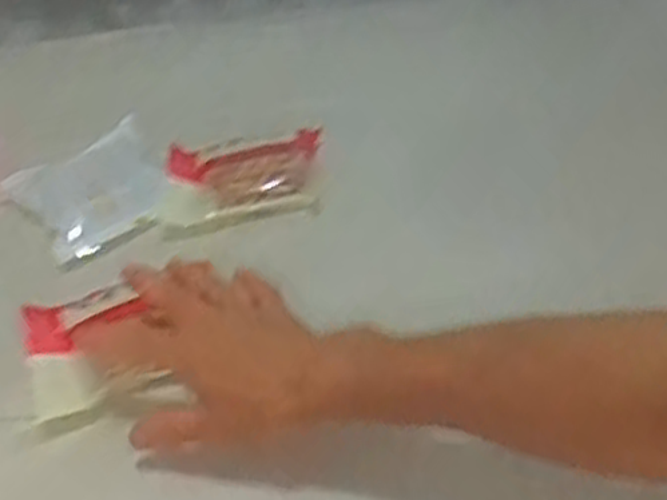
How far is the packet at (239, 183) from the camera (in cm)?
70.6
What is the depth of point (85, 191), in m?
0.69
